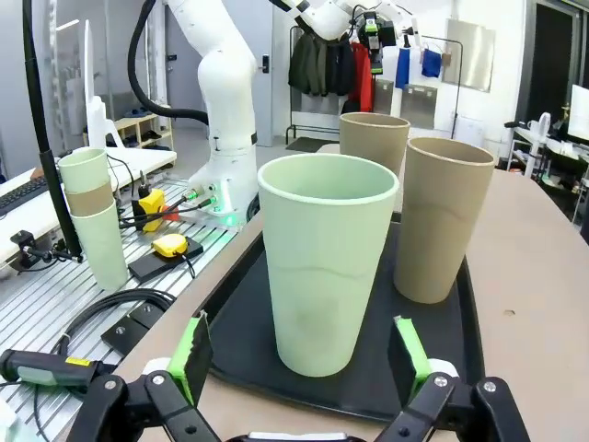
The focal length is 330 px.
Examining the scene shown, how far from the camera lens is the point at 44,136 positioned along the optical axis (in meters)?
0.392

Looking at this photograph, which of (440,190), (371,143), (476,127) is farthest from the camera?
(476,127)

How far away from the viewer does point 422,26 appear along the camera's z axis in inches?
122.78

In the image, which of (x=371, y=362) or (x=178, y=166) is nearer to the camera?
(x=371, y=362)

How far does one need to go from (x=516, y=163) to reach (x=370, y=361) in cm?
333.3

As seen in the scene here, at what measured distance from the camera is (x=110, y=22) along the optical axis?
2.362 metres

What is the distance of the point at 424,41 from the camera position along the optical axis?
10.457 feet

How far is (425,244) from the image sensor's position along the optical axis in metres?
0.296

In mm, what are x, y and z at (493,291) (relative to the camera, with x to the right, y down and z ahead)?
(236, 71, 346)

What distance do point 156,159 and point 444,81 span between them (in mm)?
3515

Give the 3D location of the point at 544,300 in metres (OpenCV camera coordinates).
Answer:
(0.306, 0.085, 0.325)

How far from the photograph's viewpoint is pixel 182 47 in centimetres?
419.3

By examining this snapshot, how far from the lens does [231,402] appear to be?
23.1 cm

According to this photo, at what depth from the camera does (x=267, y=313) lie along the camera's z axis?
0.319 metres

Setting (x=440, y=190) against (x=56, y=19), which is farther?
(x=56, y=19)

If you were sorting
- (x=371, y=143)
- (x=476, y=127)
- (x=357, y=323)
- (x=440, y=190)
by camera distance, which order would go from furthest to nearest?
(x=476, y=127)
(x=371, y=143)
(x=440, y=190)
(x=357, y=323)

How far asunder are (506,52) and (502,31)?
26.7 centimetres

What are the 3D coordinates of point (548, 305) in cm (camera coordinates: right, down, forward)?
(30.6, 8.9, 31.7)

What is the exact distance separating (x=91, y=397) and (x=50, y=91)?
124.53 inches

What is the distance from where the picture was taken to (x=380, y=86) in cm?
354.8

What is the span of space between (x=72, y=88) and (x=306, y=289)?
10.705ft

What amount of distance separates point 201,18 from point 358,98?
3.294 meters
